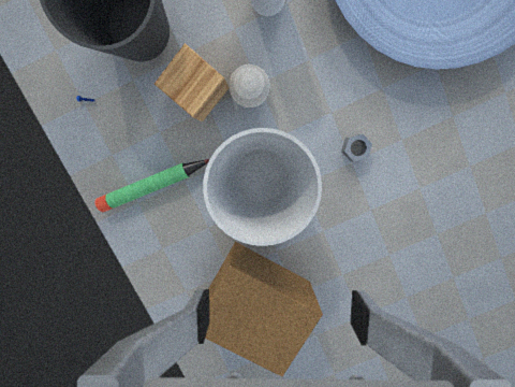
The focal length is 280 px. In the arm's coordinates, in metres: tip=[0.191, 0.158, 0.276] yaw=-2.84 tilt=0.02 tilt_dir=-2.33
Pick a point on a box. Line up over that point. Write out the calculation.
Box: at (261, 310)
Where the gripper would land: (267, 217)
Gap right in the image: about -0.007 m
Gap up in the image: about -0.071 m
Image right, in the arm's axes = (cos(yaw), sin(yaw)) = (cos(-2.84), sin(-2.84)) = (-0.955, -0.297)
Image up, in the arm's axes = (-sin(yaw), cos(yaw)) = (0.297, -0.955)
Move = gap right * image right + gap up * image up = -0.007 * (-0.955, -0.297) + (-0.071) * (0.297, -0.955) = (-0.014, 0.070) m
Target = tip + move = (0.191, 0.158) + (-0.014, 0.070) = (0.177, 0.228) m
Length of the move = sqrt((-0.014)^2 + 0.070^2) = 0.071 m
Lined up already (within 0.02 m)? 0.071 >= 0.02, so no
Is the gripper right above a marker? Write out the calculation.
Marker: at (148, 185)
Where the gripper would land: (267, 217)
Gap right in the image: about -0.125 m
Gap up in the image: about 0.039 m
Image right, in the arm's axes = (cos(yaw), sin(yaw)) = (cos(-2.84), sin(-2.84)) = (-0.955, -0.297)
Image up, in the arm's axes = (-sin(yaw), cos(yaw)) = (0.297, -0.955)
Move = gap right * image right + gap up * image up = -0.125 * (-0.955, -0.297) + 0.039 * (0.297, -0.955) = (0.131, 0.000) m
Target = tip + move = (0.191, 0.158) + (0.131, 0.000) = (0.322, 0.158) m
Length of the move = sqrt(0.131^2 + 0.000^2) = 0.131 m
Lined up (within 0.02 m)? 0.131 >= 0.02, so no
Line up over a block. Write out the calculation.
Block: at (192, 83)
Where the gripper would land: (267, 217)
Gap right in the image: about -0.070 m
Gap up in the image: about 0.135 m
Image right, in the arm's axes = (cos(yaw), sin(yaw)) = (cos(-2.84), sin(-2.84)) = (-0.955, -0.297)
Image up, in the arm's axes = (-sin(yaw), cos(yaw)) = (0.297, -0.955)
Move = gap right * image right + gap up * image up = -0.070 * (-0.955, -0.297) + 0.135 * (0.297, -0.955) = (0.107, -0.108) m
Target = tip + move = (0.191, 0.158) + (0.107, -0.108) = (0.298, 0.050) m
Length of the move = sqrt(0.107^2 + (-0.108)^2) = 0.152 m
Lined up already (within 0.02 m)? 0.152 >= 0.02, so no
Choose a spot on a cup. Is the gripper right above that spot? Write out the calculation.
Cup: at (262, 186)
Where the gripper would land: (267, 217)
Gap right in the image: about -0.006 m
Gap up in the image: about 0.037 m
Image right, in the arm's axes = (cos(yaw), sin(yaw)) = (cos(-2.84), sin(-2.84)) = (-0.955, -0.297)
Image up, in the arm's axes = (-sin(yaw), cos(yaw)) = (0.297, -0.955)
Move = gap right * image right + gap up * image up = -0.006 * (-0.955, -0.297) + 0.037 * (0.297, -0.955) = (0.017, -0.034) m
Target = tip + move = (0.191, 0.158) + (0.017, -0.034) = (0.208, 0.124) m
Length of the move = sqrt(0.017^2 + (-0.034)^2) = 0.038 m
Lined up (within 0.02 m)? 0.038 >= 0.02, so no
